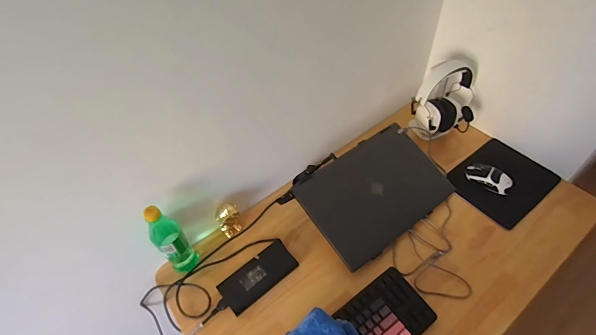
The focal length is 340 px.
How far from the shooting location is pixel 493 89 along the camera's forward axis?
100.2 centimetres

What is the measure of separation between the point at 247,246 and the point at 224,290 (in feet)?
0.431

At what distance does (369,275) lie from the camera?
2.616ft

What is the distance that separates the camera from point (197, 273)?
83.0cm

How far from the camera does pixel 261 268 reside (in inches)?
31.86

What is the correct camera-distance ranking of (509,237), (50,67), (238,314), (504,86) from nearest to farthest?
(238,314) < (509,237) < (504,86) < (50,67)

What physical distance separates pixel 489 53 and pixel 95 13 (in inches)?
48.66

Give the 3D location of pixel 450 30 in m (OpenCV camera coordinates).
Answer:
(0.428, -0.385, 0.968)

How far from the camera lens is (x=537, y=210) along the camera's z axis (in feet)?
2.876

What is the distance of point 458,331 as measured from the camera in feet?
2.321

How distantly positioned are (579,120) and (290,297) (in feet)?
3.066

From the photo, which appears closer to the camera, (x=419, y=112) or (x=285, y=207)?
(x=285, y=207)

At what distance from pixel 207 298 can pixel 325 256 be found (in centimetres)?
28.8

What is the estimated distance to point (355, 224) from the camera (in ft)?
2.797

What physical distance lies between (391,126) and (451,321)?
1.649 ft

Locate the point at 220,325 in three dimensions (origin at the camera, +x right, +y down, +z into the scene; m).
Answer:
(-0.168, 0.341, 0.746)

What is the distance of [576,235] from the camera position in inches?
32.96

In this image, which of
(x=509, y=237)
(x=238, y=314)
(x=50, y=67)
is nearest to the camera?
(x=238, y=314)

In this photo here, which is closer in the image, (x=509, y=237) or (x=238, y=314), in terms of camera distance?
(x=238, y=314)

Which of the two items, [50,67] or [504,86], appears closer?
[504,86]

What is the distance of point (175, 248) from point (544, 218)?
88.8cm

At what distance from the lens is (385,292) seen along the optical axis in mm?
736

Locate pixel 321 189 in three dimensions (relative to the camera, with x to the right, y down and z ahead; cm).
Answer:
(6.0, 5.5, 86.1)
